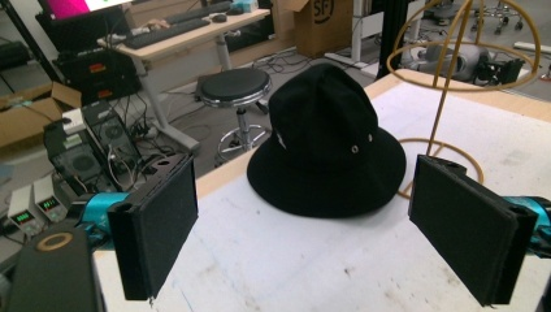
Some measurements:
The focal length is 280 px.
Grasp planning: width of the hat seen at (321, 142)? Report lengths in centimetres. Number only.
22
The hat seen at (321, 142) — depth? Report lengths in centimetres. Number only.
39
